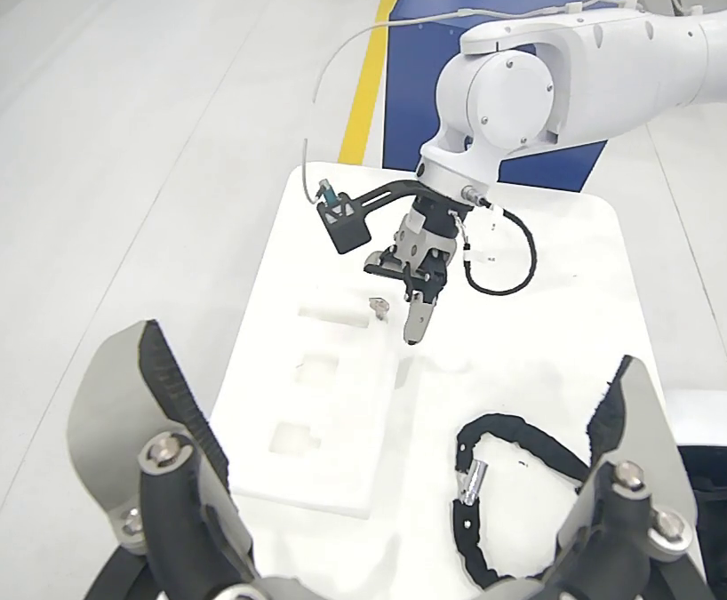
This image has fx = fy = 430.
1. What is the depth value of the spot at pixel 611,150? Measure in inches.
The depth is 74.0in.
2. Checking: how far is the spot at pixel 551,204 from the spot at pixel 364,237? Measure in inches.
It's about 20.3in.
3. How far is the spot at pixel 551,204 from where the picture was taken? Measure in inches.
About 30.1in from the camera.
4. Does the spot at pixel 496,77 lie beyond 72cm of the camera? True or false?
false
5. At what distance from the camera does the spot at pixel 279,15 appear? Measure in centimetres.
About 244.8cm from the camera.
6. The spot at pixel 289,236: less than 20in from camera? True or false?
false
